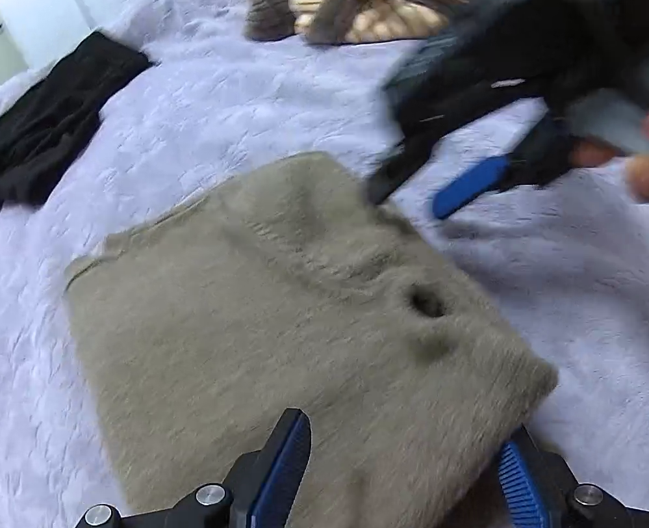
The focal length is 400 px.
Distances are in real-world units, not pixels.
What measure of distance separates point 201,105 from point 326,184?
26.1 cm

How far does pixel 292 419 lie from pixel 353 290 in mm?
116

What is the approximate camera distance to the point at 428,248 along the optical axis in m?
0.228

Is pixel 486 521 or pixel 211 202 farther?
pixel 211 202

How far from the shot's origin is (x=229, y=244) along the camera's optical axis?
276 millimetres

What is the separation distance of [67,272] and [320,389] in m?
0.289

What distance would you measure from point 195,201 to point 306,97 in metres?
0.167

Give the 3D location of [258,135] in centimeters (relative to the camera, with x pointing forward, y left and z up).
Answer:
(37.5, 6.7, 12.4)

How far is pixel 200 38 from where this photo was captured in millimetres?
611

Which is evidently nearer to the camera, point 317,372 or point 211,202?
point 317,372

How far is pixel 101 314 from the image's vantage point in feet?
0.911

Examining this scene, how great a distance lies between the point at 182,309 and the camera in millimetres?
256

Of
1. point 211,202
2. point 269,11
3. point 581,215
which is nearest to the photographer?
point 581,215

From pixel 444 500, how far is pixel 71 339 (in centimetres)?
30.3

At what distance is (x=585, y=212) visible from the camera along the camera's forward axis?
24.8cm

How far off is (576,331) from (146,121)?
516 mm

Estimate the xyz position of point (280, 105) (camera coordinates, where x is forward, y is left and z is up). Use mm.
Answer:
(398, 50, 165)

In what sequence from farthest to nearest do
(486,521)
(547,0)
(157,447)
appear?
1. (157,447)
2. (486,521)
3. (547,0)

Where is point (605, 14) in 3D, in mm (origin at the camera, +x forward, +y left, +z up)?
(103, -98, 101)

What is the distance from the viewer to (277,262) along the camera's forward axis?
0.254 m

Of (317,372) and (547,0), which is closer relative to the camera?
(547,0)

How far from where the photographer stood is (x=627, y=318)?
19.7 cm

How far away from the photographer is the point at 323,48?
460mm
